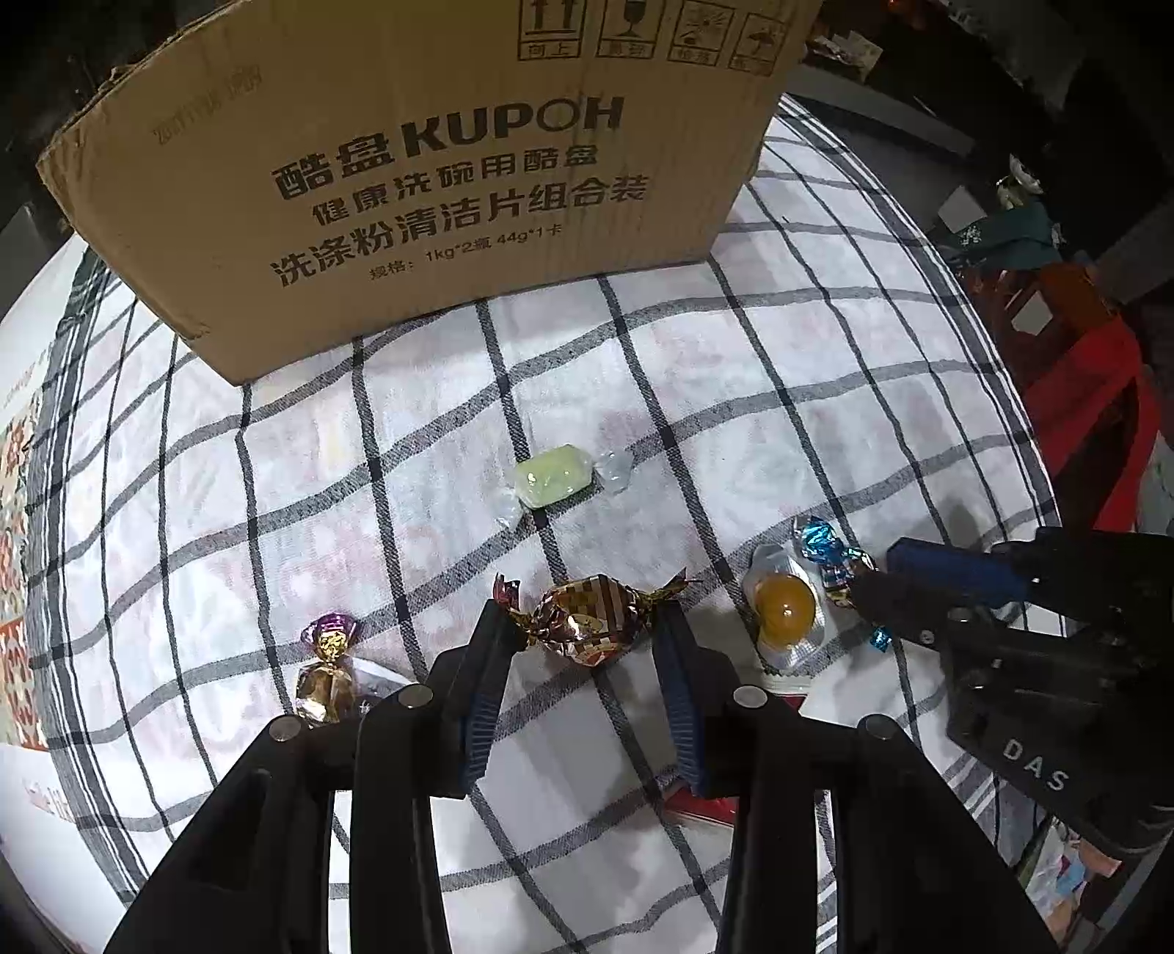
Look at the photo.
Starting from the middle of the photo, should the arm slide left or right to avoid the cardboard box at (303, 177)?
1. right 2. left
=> 1. right
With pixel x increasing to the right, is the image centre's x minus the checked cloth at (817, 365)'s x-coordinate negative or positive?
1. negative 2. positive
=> 1. negative
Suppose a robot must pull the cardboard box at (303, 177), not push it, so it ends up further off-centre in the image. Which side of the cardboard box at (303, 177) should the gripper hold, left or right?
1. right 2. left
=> 2. left
